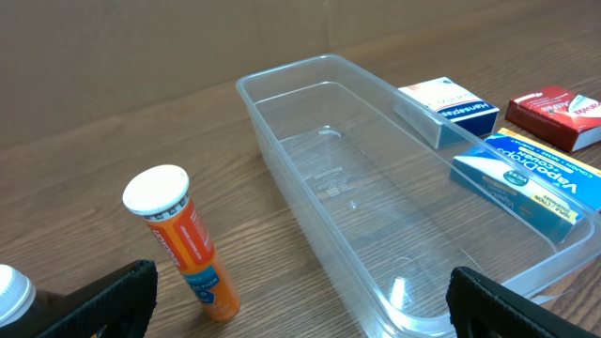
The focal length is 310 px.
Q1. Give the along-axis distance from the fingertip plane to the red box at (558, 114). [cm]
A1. 27.0 cm.

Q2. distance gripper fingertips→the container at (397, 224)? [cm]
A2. 21.5 cm.

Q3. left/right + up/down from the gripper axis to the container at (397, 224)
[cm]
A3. Right: 9.1 cm / down: 10.2 cm.

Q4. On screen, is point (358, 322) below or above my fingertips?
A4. Below.

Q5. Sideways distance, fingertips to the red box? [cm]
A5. Right: 29.4 cm.

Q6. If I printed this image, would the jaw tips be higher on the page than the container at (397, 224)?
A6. No.

